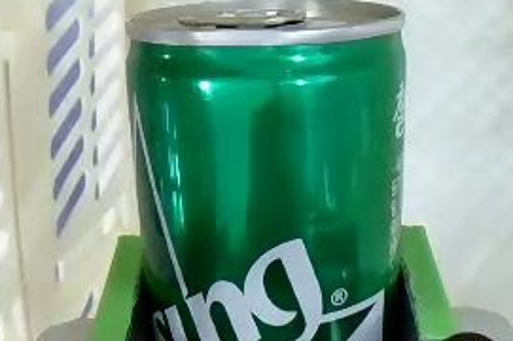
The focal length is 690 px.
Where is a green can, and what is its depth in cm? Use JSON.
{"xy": [265, 99], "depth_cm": 10.6}
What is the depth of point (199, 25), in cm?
11.2
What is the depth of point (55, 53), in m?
0.175
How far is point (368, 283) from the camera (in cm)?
11.8
